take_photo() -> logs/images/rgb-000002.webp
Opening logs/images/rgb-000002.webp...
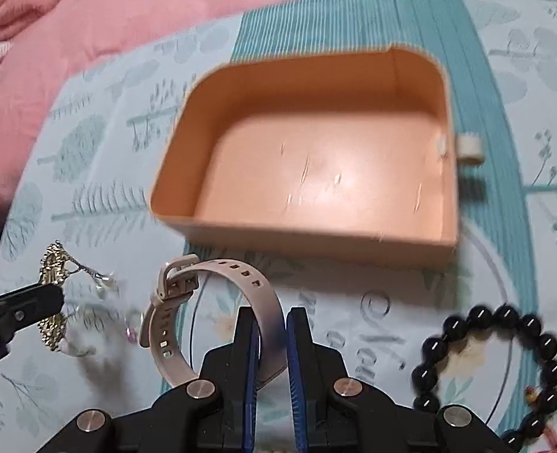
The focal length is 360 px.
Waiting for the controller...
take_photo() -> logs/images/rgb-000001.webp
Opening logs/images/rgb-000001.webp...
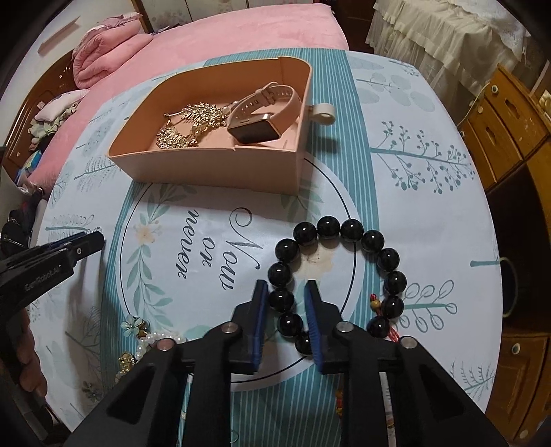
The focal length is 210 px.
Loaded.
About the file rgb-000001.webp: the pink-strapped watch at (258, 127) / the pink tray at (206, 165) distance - 4.8 cm
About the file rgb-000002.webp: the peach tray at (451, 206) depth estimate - 15.7 cm
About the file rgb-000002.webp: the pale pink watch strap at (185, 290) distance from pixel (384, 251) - 9.9 cm
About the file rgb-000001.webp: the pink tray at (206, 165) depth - 13.2 cm
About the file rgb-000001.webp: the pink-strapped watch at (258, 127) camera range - 14.0 cm
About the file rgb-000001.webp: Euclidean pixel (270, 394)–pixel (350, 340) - 8.3 cm
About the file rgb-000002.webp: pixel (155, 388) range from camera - 21.3 cm
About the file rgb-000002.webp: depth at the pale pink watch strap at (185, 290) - 14.8 cm
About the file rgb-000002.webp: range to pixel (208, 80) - 24.7 cm
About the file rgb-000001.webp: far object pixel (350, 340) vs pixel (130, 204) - Pixel (130, 204)
